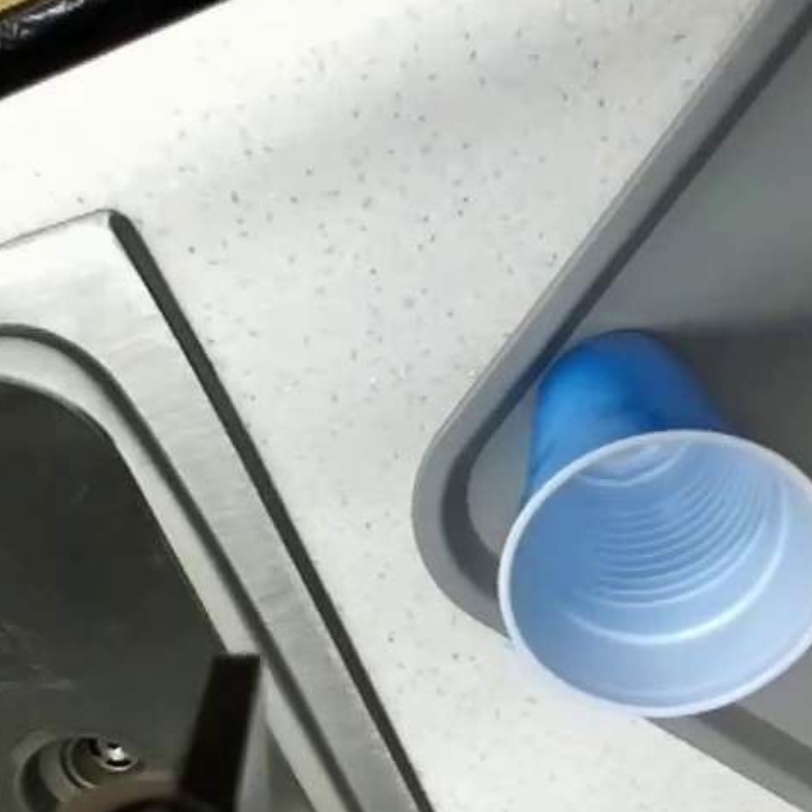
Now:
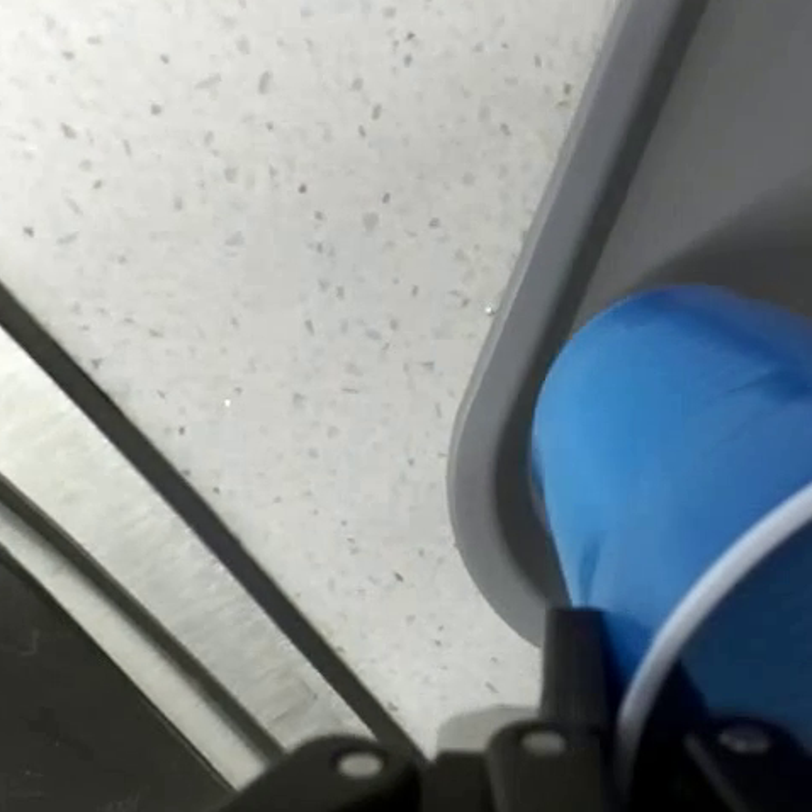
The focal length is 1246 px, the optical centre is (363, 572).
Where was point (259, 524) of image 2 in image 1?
[285, 469]
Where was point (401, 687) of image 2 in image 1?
[350, 598]
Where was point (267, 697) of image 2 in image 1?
[260, 581]
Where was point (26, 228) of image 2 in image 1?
[189, 247]
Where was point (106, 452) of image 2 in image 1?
[200, 400]
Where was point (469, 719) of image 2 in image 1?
[388, 629]
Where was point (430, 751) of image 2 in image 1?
[356, 643]
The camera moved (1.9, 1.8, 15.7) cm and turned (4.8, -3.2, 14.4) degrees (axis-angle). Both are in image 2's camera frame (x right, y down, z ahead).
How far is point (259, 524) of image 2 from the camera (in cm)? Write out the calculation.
Match in image 1: (285, 469)
Lens distortion: small
Without the rotation = (285, 469) rotated by (-4.8, 3.2, -14.4) degrees = (344, 586)
Shift in x = 344 − 259 = 85 px
Pixels from centre = 344 − 363 = -19 px
Depth = (focal length × move right − pixels from centre × move ahead) / shift = (1246 × 1.9 − (-19) × 15.7) / 85 = (2367.4 − (-298.3)) / 85 = 2665.7 / 85 = 31.4 cm
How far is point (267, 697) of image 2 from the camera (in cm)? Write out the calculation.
Match in image 1: (260, 581)
Lens distortion: small
Without the rotation = (260, 581) rotated by (-4.8, 3.2, -14.4) degrees = (347, 701)
Shift in x = 347 − 267 = 80 px
Pixels from centre = 347 − 363 = -16 px
Depth = (focal length × move right − pixels from centre × move ahead) / shift = (1246 × 1.9 − (-16) × 15.7) / 80 = (2367.4 − (-251.2)) / 80 = 2618.6 / 80 = 32.7 cm
